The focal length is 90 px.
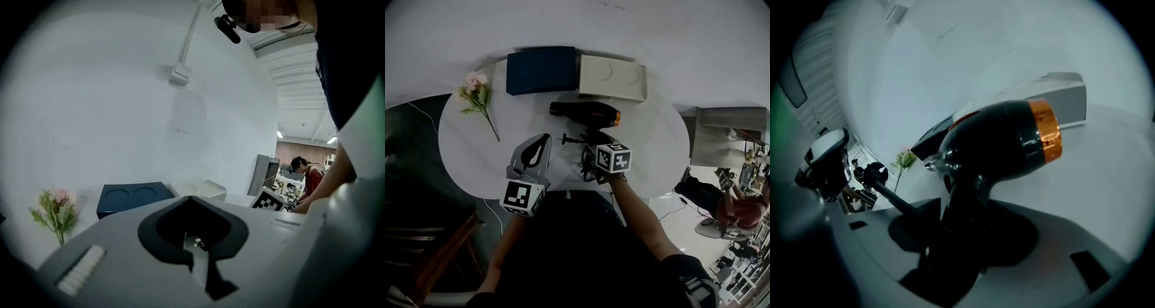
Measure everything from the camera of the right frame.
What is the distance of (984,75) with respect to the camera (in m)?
0.216

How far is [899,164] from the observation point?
1.333 ft

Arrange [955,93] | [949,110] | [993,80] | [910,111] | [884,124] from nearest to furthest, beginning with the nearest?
[993,80] → [955,93] → [949,110] → [910,111] → [884,124]

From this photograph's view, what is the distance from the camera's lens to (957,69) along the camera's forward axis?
22.4cm

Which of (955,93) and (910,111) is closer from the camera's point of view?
(955,93)

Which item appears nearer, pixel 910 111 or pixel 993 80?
pixel 993 80

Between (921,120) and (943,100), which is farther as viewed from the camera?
(921,120)

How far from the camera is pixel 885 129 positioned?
0.649 m

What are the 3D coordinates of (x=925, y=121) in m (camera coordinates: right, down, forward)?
(-0.190, -0.166, 0.432)

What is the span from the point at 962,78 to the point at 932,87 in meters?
0.125

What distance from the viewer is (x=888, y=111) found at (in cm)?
47.8

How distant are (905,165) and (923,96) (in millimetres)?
336

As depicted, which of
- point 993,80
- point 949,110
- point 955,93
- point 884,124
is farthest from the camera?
point 884,124

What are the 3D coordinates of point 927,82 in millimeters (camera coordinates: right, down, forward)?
(-135, -272, 283)

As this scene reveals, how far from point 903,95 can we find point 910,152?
0.294m

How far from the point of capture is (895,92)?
35.1 centimetres

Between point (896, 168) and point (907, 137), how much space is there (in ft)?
0.968

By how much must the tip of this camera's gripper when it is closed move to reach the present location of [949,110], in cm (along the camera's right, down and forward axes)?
(-5.1, -23.0, 23.7)

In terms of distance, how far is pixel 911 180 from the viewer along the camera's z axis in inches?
12.12

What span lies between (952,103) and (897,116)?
0.412 m

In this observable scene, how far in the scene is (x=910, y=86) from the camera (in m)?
0.310

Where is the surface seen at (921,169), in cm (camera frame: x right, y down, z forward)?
(-16.0, 6.0, 32.4)

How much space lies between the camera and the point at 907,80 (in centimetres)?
29.1

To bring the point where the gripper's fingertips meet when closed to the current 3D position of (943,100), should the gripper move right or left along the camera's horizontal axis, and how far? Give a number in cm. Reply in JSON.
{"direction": "left", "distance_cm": 7.0}

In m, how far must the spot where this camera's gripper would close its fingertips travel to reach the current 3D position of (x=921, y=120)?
0.455

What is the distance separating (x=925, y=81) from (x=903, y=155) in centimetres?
35.6
